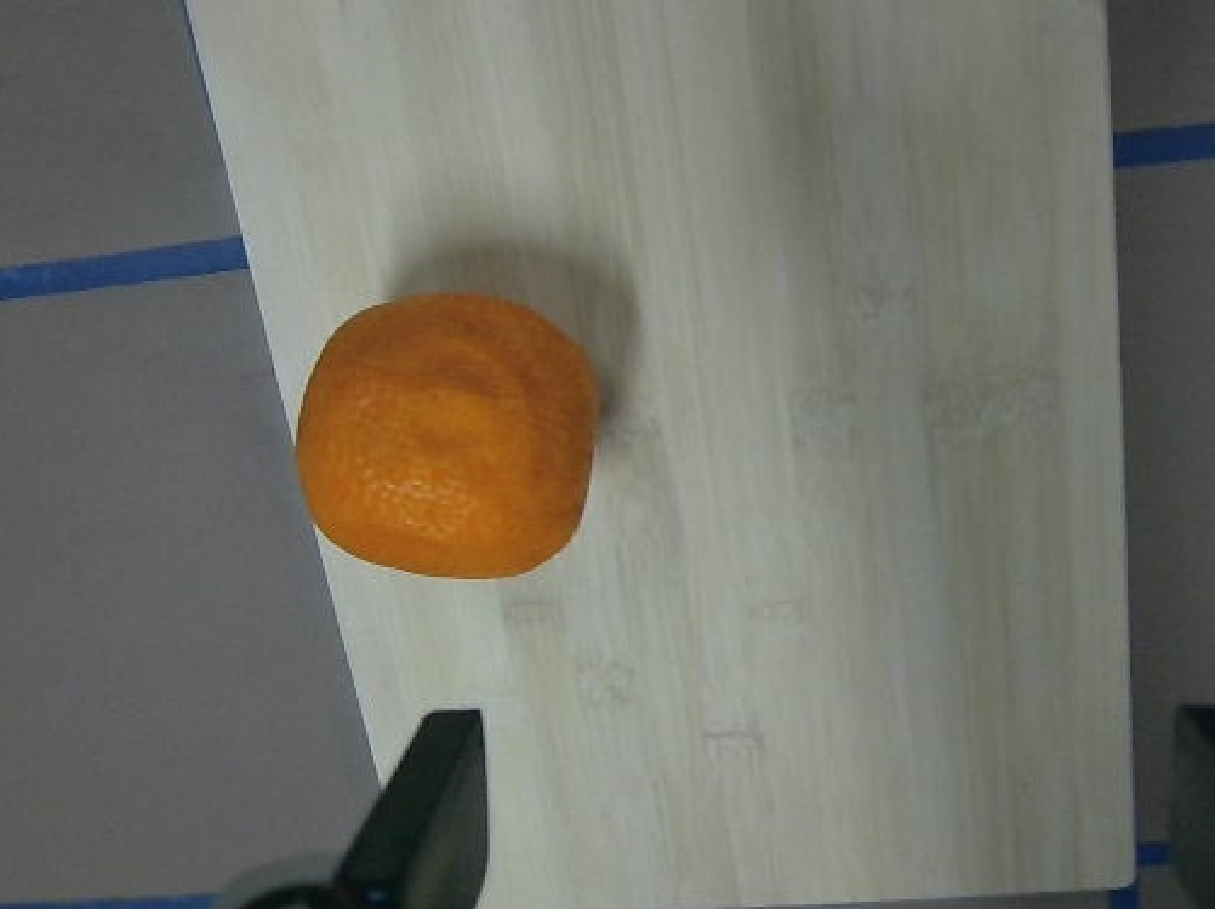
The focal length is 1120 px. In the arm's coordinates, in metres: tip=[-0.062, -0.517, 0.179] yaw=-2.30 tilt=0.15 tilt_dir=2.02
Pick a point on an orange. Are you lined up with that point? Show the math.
Orange: at (447, 413)
Going straight down, the gripper lands at: (811, 395)
Gap right in the image ≈ -0.083 m
Gap up in the image ≈ 0.015 m
Image right, in the arm's axes = (cos(yaw), sin(yaw)) = (cos(-2.30), sin(-2.30)) = (-0.666, -0.746)
Image up, in the arm's axes = (-sin(yaw), cos(yaw)) = (0.746, -0.666)
Move = gap right · image right + gap up · image up = -0.083 · (-0.666, -0.746) + 0.015 · (0.746, -0.666) = (0.066, 0.052) m
Target = tip + move = (-0.062, -0.517) + (0.066, 0.052) = (0.004, -0.465) m
Distance to move = √(0.066² + 0.052²) = 0.084 m
Lined up (within 0.02 m)? 0.084 ≥ 0.02, so no
